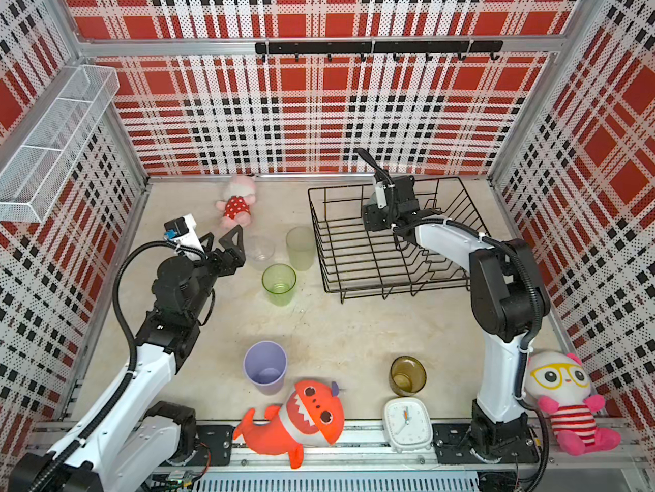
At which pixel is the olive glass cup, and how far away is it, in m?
(407, 376), 0.834 m
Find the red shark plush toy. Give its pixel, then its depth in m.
(315, 410), 0.709 m
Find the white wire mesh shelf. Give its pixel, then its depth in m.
(41, 165), 0.738 m
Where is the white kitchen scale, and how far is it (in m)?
(409, 420), 0.753 m
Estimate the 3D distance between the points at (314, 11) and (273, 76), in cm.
19.8
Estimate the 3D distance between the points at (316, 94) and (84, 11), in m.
0.590
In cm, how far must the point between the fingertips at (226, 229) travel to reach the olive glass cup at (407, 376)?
51.8
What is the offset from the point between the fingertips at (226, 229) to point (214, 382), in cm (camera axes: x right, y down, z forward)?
-3.5, 34.3, 4.9
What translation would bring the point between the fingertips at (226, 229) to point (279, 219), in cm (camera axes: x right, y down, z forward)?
9.2, -1.5, 34.7
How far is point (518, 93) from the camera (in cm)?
104.2
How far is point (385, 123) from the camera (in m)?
1.150
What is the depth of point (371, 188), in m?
0.946
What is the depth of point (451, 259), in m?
0.652
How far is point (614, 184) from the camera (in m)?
0.808
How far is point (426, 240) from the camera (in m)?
0.713
